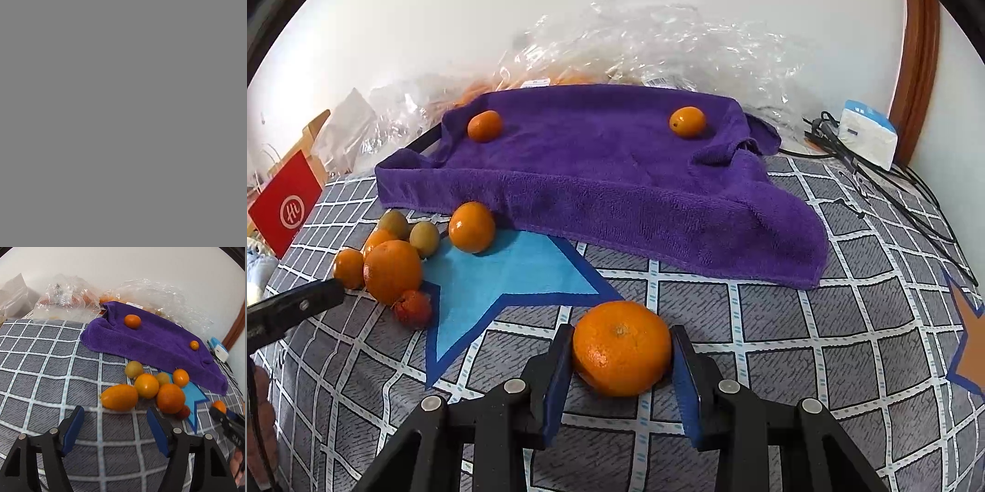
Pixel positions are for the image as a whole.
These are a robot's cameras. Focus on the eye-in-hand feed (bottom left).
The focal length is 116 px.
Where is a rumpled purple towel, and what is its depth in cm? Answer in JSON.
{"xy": [155, 340], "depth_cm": 25.2}
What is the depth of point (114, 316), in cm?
25.8
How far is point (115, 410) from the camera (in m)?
0.132
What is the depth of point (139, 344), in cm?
17.1
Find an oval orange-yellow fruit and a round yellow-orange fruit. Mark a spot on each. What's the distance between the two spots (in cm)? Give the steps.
Oval orange-yellow fruit: pixel (120, 397), depth: about 12.0 cm
Round yellow-orange fruit: pixel (146, 385), depth: about 13.7 cm
Offset across the image: about 3.5 cm
Depth offset = 13.7 - 12.0 = 1.7 cm
Total distance = sqrt(offset across the image^2 + depth offset^2) = sqrt(3.5^2 + 1.7^2) = 3.9 cm
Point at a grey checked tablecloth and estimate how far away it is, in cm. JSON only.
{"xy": [29, 367], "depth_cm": 13.2}
